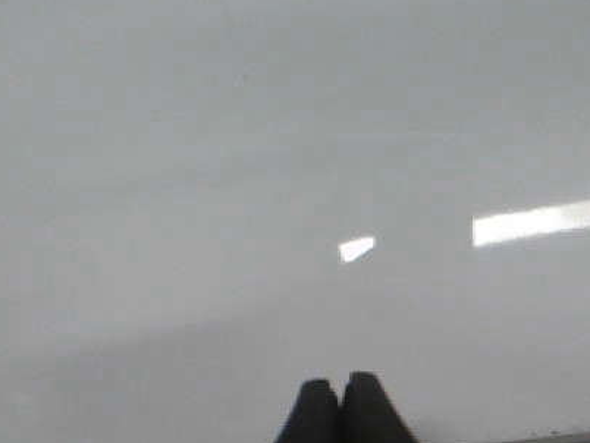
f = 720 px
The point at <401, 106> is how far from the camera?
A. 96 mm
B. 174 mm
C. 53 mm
B
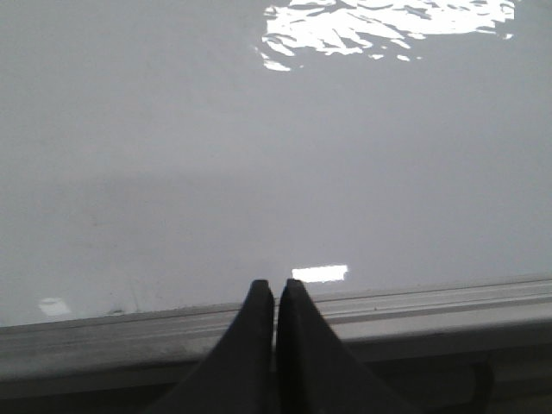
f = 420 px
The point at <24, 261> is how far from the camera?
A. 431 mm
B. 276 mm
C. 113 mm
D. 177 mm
D
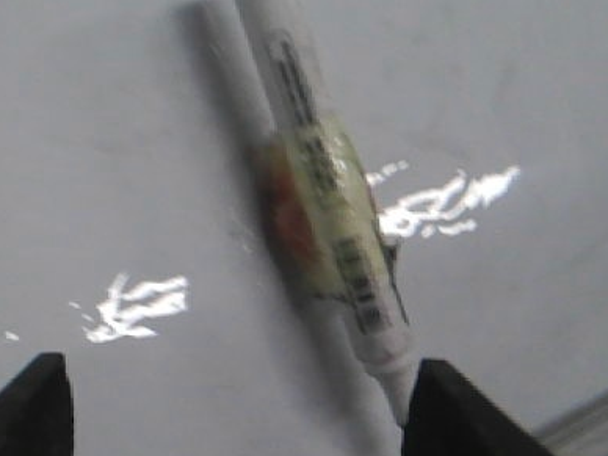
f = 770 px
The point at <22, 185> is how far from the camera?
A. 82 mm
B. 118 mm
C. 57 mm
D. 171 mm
D
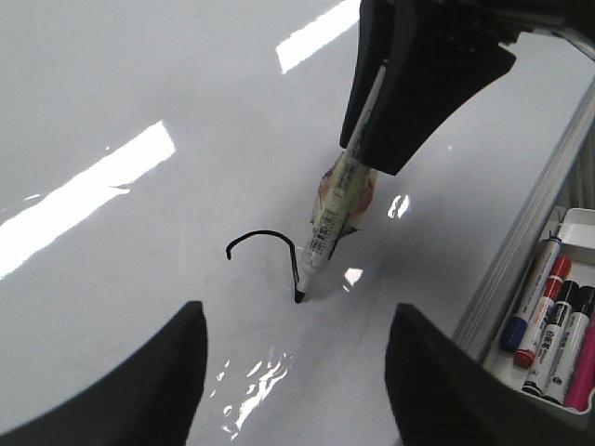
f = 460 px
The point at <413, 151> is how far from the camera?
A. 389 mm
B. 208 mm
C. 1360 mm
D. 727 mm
B
